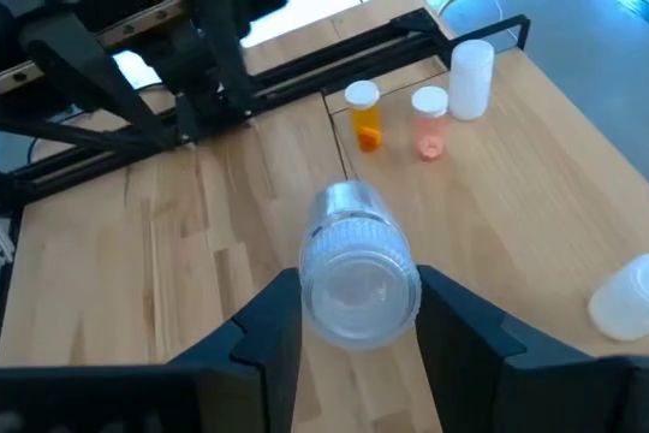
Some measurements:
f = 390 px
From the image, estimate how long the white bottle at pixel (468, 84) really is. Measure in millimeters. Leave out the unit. 65
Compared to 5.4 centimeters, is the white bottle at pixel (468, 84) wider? No.
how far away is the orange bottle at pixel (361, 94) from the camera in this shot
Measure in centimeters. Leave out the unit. 30.9
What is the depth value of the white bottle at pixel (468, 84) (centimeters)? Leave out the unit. 31.8
